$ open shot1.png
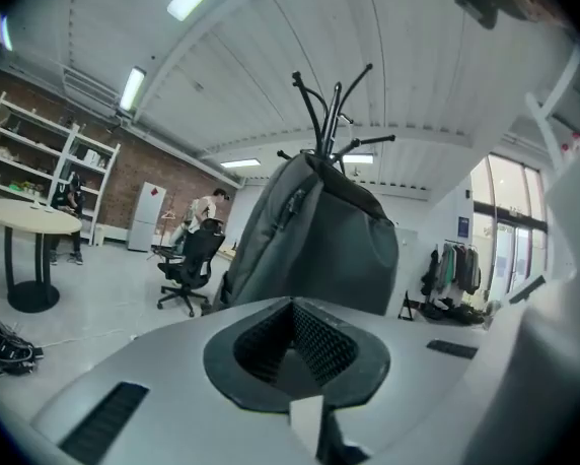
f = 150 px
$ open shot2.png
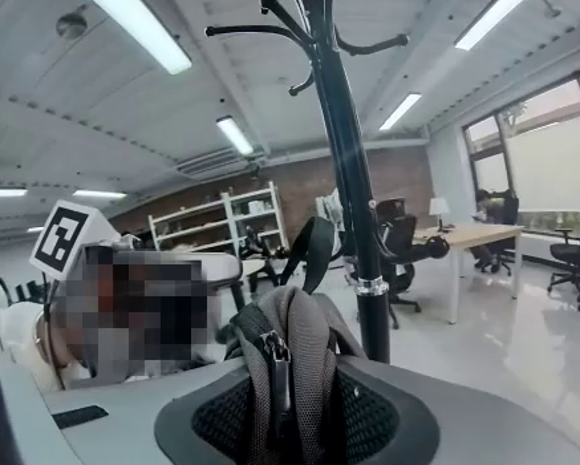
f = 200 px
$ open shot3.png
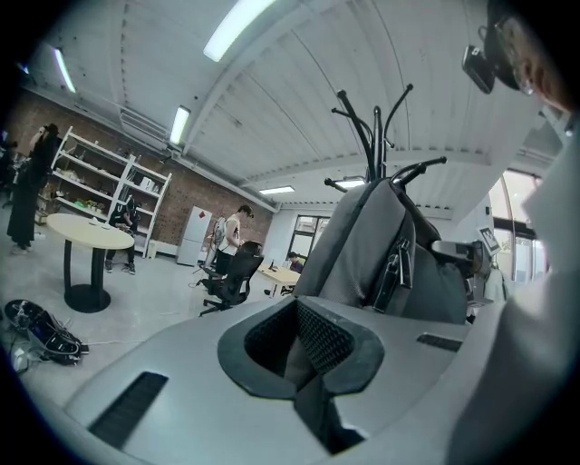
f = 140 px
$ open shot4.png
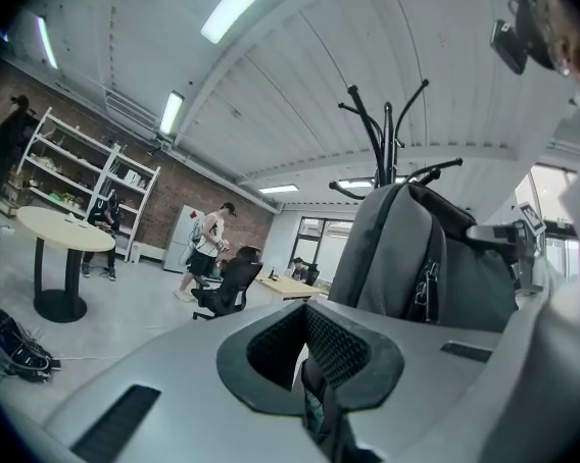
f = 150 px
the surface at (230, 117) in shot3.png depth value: 1.68 metres
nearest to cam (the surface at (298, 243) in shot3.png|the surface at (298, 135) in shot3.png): the surface at (298, 135) in shot3.png
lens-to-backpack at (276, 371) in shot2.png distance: 0.08 metres
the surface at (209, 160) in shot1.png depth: 3.57 metres
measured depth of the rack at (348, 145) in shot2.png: 0.25 metres
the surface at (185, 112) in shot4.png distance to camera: 1.79 metres
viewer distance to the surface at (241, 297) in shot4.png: 1.58 metres
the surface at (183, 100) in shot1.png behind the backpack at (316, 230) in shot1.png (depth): 1.39 metres
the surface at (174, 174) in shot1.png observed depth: 3.11 metres
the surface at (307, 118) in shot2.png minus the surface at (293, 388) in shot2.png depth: 3.11 metres
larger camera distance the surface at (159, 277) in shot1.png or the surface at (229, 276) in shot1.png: the surface at (159, 277) in shot1.png
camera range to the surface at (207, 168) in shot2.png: 3.93 metres
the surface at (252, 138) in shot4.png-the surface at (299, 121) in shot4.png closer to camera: the surface at (299, 121) in shot4.png
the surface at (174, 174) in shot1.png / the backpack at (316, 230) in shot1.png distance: 4.36 metres
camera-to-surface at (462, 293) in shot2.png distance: 1.74 metres
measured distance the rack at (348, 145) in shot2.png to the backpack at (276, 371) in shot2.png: 0.27 metres
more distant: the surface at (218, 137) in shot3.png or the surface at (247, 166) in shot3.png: the surface at (247, 166) in shot3.png
